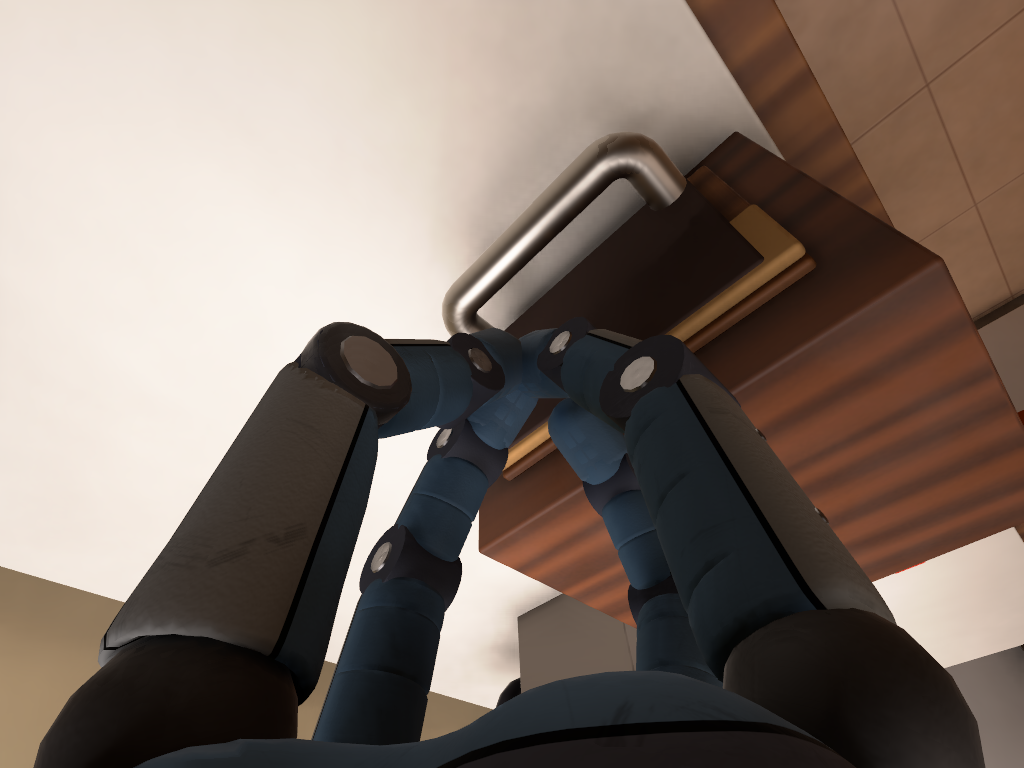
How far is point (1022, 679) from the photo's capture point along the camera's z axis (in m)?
0.868

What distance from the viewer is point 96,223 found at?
0.810 feet

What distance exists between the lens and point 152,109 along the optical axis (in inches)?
8.52

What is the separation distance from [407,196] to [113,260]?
0.526 ft

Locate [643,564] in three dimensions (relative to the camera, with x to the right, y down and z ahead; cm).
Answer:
(3.4, 4.6, 12.6)

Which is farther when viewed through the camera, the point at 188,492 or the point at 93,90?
the point at 188,492

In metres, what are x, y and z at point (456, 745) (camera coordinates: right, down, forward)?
(-0.004, 0.024, 0.033)

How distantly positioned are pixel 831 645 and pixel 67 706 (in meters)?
0.063

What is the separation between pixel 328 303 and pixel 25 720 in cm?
50.8

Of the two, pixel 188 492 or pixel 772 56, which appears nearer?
pixel 772 56

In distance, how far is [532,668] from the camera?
479mm

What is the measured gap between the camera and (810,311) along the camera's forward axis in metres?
0.148

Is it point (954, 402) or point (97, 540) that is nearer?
point (954, 402)

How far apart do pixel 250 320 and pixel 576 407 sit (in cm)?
22.6

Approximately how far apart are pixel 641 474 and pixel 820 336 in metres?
0.102

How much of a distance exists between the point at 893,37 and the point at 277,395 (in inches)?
47.60

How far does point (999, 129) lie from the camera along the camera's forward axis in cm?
96.0

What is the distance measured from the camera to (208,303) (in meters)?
0.278

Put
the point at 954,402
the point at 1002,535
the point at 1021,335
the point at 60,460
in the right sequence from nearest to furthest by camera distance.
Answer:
the point at 954,402 < the point at 60,460 < the point at 1002,535 < the point at 1021,335

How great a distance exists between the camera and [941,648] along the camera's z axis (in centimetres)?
63.2

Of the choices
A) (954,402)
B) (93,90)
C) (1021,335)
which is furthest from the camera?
(1021,335)

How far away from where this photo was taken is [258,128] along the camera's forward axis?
0.731ft

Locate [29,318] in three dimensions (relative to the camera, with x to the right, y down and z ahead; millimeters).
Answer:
(-272, -37, 279)
